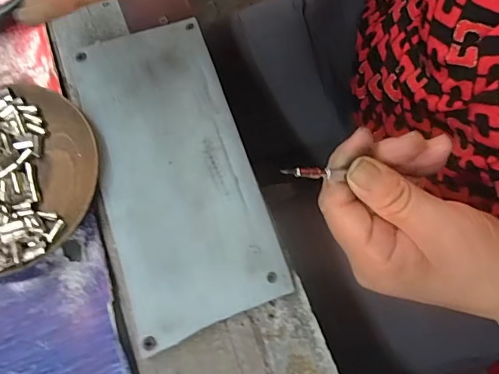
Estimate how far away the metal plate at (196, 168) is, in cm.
28.1
